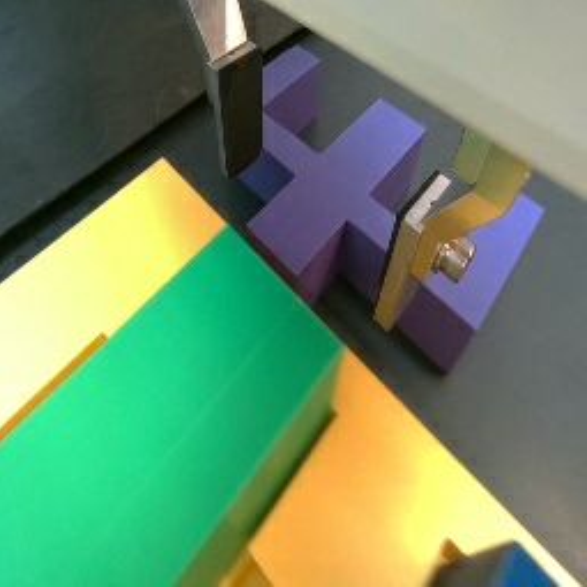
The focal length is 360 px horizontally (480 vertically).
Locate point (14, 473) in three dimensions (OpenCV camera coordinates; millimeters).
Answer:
(-49, 24, 61)

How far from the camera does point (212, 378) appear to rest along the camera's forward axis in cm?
7.0

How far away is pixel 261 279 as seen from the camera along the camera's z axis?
0.265ft

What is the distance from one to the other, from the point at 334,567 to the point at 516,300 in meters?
0.149

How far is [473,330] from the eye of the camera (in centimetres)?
13.9

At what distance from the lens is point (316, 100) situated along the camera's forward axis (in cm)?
23.2

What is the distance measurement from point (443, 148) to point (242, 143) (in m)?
0.136

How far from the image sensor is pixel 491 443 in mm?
149

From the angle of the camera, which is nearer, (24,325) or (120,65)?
(24,325)

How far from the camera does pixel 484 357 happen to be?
16.6cm

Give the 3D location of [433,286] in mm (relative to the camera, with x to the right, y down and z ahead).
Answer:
(56, -2, 146)

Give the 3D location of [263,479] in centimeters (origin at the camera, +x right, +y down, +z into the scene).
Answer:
(-0.6, 2.7, 7.0)

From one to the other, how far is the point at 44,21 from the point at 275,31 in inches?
5.71

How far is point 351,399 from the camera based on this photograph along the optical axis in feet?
0.322

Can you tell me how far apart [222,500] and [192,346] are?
2.4cm

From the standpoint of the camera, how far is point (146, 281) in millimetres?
113

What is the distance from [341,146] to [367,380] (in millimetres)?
111

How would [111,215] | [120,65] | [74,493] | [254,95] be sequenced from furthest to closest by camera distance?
[120,65] → [254,95] → [111,215] → [74,493]

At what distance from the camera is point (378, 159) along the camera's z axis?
0.585 feet

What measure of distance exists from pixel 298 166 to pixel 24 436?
139 millimetres

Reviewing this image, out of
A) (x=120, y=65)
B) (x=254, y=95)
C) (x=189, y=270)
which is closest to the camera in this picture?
(x=189, y=270)

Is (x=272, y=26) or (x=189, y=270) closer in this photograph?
(x=189, y=270)

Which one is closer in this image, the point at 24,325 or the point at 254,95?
the point at 24,325
